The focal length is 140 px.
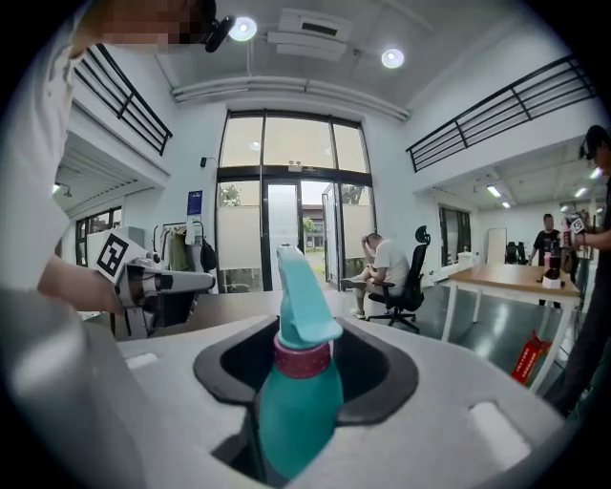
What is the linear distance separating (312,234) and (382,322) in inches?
87.90

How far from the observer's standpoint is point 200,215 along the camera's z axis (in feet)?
7.134

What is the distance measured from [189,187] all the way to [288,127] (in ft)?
8.237

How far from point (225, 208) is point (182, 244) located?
41.67 inches

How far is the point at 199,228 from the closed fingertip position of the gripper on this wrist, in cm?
266.5

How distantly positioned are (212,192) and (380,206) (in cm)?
350.6

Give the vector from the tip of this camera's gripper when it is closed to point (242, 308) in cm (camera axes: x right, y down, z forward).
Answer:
(-30.7, 24.8, 52.6)

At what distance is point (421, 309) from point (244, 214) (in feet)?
11.674

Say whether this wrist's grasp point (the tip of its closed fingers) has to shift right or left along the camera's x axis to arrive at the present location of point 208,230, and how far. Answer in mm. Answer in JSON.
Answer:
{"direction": "left", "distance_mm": 1752}

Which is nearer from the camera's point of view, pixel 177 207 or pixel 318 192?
pixel 177 207

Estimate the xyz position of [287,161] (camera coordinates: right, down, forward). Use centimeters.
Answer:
(-42.8, -179.3, 279.2)

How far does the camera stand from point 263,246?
2.700 metres

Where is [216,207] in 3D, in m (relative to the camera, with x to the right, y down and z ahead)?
(-1.783, -0.755, 2.489)

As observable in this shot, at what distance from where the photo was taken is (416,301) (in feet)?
4.078

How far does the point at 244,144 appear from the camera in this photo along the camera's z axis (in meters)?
2.588

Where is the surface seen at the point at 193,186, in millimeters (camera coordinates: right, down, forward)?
(-2097, -1095, 2129)

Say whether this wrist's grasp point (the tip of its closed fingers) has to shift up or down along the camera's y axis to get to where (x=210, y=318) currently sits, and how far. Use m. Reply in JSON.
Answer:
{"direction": "down", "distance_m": 0.255}

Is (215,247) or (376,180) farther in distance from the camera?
(376,180)

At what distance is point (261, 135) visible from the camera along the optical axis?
2.653 meters

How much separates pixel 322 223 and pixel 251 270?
193.1 cm

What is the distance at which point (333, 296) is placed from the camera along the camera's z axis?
2821 mm

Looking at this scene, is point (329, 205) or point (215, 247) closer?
point (215, 247)

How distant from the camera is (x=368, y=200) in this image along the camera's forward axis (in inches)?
127.97

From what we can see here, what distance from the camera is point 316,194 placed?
3.272 meters

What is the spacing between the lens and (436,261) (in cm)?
337.8
